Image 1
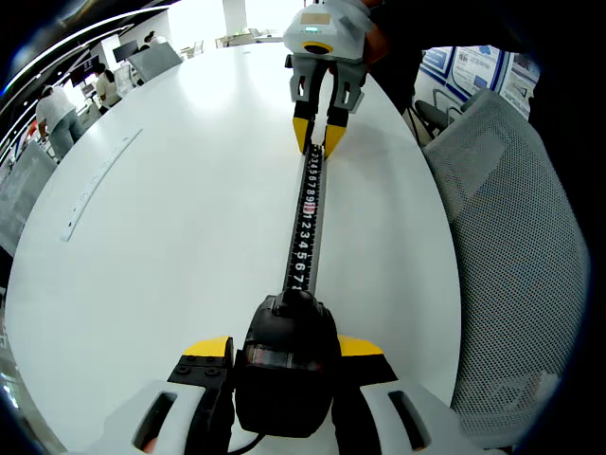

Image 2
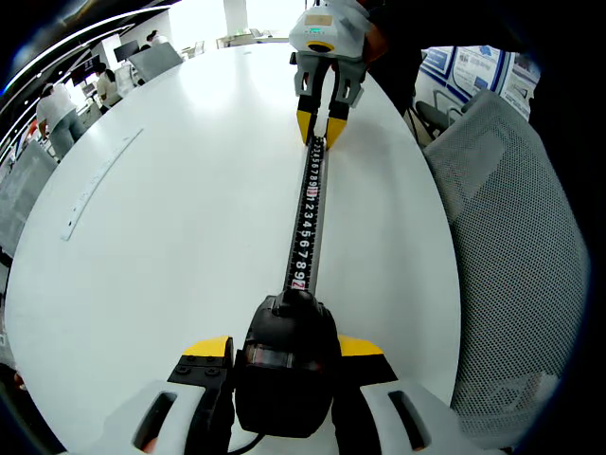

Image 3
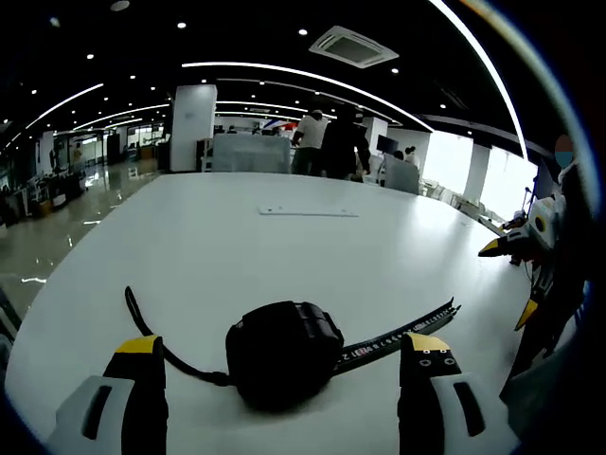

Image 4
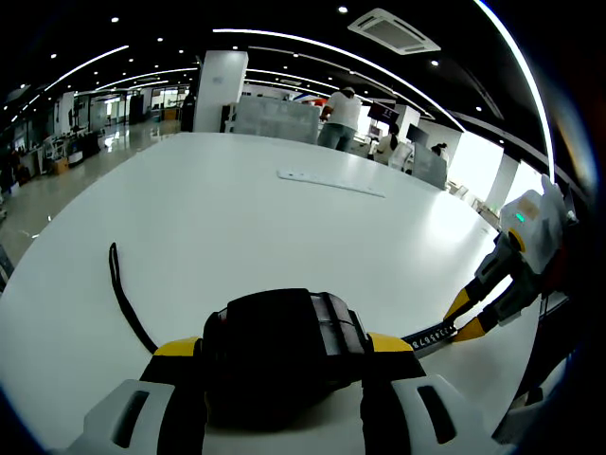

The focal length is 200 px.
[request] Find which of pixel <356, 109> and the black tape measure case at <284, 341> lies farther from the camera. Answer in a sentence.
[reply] Pixel <356, 109> is deeper.
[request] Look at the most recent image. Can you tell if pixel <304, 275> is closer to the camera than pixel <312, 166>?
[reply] yep
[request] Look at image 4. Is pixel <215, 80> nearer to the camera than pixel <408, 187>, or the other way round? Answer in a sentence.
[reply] Pixel <408, 187> is closer.
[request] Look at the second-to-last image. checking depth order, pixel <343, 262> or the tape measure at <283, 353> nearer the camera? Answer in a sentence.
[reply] That's the tape measure at <283, 353>.
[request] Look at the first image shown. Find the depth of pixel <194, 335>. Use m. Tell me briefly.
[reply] 0.149 meters, roughly.
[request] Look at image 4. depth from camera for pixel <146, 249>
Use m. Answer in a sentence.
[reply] It's 0.184 meters away.
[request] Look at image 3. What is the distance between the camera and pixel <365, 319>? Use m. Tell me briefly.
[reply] About 0.224 meters.
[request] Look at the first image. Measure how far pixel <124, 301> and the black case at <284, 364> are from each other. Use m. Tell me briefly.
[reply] 0.203 meters or so.
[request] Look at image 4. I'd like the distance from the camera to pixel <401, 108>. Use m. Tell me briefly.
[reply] 4.689 meters.
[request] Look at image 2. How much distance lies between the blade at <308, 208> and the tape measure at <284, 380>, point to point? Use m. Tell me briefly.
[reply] ~0.163 meters
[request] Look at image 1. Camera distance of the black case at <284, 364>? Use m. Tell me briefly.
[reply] Close to 0.070 meters.
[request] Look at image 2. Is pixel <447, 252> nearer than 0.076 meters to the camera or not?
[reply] nope
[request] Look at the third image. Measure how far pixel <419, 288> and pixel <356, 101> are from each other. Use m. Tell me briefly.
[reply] approx 5.909 meters
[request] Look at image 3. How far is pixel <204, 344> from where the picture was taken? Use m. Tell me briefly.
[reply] Depth: 0.167 meters.
